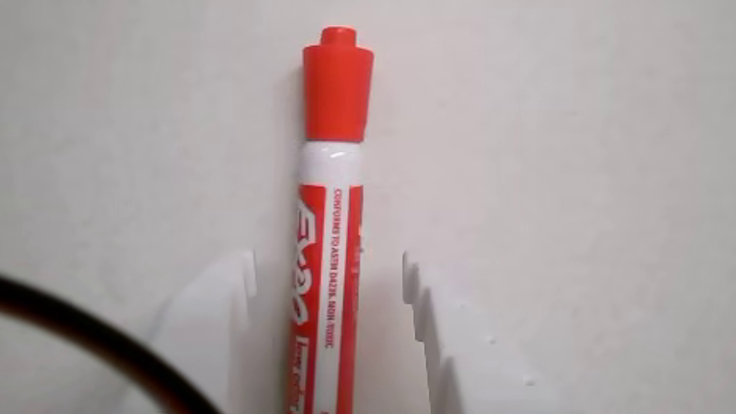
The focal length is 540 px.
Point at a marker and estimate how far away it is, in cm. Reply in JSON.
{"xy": [335, 66], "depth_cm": 14.4}
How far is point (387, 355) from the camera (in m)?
0.17
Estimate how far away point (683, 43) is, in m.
0.16
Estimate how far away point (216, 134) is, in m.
0.16
